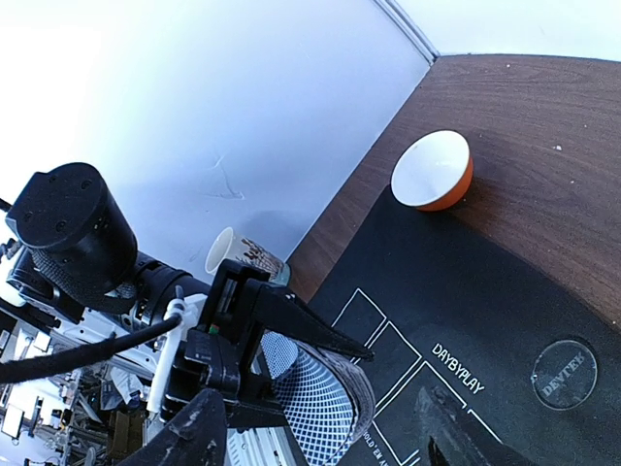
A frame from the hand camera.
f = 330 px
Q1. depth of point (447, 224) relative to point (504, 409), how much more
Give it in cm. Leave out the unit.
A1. 15.8

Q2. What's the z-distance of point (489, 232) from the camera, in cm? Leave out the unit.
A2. 34.3

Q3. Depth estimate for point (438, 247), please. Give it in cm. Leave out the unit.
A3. 38.5

